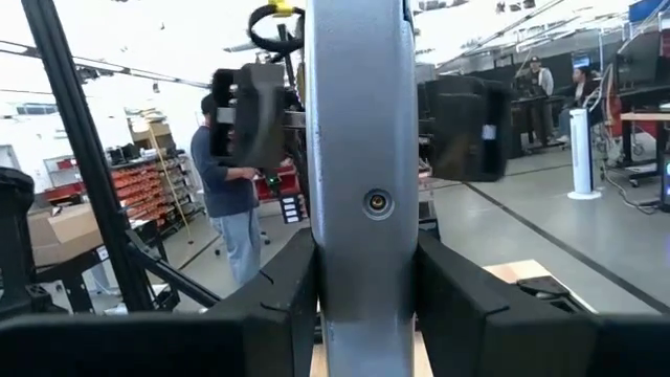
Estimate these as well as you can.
how far away is the spot at pixel (451, 24) from the camera in this shot
185 in

how far away is the spot at pixel (456, 315) from the camera in this shot
3 in

how far away is the spot at pixel (93, 168) from the camera in this shot
22 in

how far away is the spot at pixel (310, 160) from the camera in this shot
4 in

how far away is the spot at pixel (123, 94) from the camera in this shot
176 in

how far away is the spot at pixel (61, 150) from the camera in this shot
154 in

Distance of the spot at pixel (356, 107) from the lens?
3 in

